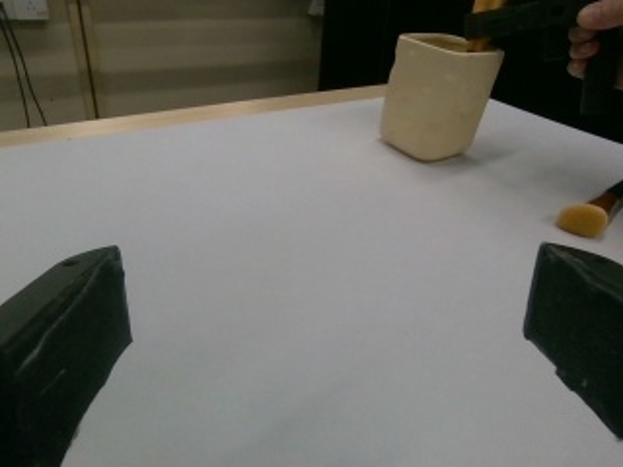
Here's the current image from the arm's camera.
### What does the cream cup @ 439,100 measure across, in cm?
Approximately 9.8 centimeters.

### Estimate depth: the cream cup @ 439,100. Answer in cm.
About 39.5 centimeters.

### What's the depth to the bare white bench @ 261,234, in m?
0.304 meters from the camera.

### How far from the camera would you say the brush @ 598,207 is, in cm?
The depth is 34.1 centimeters.

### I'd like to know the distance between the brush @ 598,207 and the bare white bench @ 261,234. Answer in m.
roughly 0.275 meters

